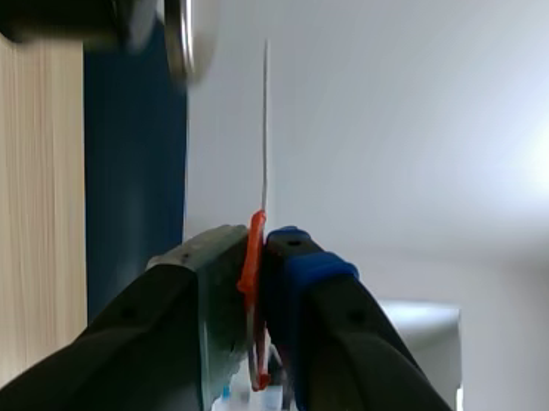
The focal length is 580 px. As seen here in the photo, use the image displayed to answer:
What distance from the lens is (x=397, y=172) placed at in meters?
2.051

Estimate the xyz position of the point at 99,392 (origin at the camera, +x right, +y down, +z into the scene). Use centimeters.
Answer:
(-2.2, 2.3, 7.2)

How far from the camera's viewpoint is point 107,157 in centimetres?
55.8

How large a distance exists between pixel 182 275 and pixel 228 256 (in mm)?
15

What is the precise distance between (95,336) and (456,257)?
2.860 meters

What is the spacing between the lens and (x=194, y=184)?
225.8 centimetres

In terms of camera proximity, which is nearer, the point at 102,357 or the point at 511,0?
the point at 102,357

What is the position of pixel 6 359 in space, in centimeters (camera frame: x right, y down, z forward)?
(-18.0, 10.4, 39.5)

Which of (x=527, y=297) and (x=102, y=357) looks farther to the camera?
(x=527, y=297)

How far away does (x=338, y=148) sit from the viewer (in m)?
1.930

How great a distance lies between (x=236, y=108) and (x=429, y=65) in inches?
22.89

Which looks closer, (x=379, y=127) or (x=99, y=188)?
(x=99, y=188)

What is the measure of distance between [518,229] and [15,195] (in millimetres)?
2365

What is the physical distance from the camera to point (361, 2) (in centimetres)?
130.7

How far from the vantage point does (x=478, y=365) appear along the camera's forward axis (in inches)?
104.57

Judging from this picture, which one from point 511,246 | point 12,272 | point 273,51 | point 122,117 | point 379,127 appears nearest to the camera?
point 12,272

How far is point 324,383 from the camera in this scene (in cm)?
8.9

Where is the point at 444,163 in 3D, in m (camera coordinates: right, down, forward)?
(0.584, -0.145, 1.963)

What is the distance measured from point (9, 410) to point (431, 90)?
1.636 meters

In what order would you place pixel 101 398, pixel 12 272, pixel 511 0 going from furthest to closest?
pixel 511 0, pixel 12 272, pixel 101 398

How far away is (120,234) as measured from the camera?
0.585 meters

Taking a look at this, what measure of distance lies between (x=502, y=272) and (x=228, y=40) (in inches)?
77.80

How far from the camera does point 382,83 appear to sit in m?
1.590
